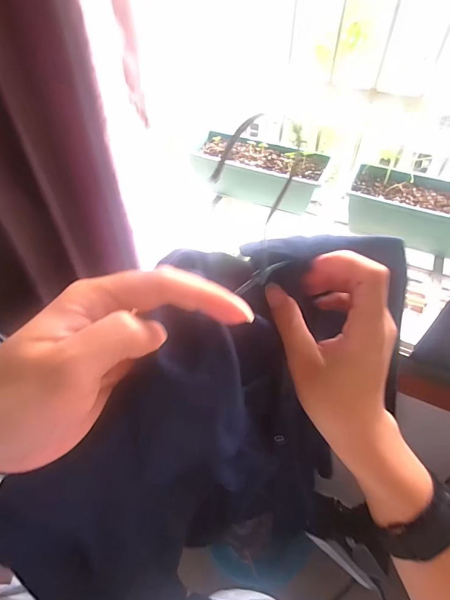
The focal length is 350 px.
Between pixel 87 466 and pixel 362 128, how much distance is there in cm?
107.6

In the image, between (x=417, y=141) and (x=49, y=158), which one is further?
(x=417, y=141)

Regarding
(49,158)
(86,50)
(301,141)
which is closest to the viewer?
(86,50)

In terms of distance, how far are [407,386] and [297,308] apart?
54.7 cm

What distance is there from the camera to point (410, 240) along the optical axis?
3.509 ft

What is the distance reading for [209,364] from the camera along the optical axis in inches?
7.39

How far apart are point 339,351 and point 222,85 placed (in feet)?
3.37

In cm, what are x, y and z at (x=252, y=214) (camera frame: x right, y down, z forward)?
(9.0, -27.8, 112.7)

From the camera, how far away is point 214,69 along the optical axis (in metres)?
0.98

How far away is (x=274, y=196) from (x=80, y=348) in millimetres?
1018

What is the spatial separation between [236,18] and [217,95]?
0.19 meters

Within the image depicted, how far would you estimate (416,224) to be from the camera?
3.400 ft

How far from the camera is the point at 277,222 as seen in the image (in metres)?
1.11

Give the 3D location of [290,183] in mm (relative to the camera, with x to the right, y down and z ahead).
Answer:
(196, -349, 1035)

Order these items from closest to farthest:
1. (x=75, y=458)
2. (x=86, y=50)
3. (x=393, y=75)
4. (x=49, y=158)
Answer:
1. (x=75, y=458)
2. (x=86, y=50)
3. (x=49, y=158)
4. (x=393, y=75)

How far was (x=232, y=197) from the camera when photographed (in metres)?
1.13

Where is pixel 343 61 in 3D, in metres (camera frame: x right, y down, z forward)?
(0.307, -0.616, 0.898)

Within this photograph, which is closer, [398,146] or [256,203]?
[398,146]

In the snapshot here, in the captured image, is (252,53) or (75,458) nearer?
(75,458)

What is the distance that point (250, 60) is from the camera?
0.96 meters

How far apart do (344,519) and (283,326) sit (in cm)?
16.5

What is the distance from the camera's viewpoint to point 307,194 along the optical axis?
1.02 metres

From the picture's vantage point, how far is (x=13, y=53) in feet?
1.21
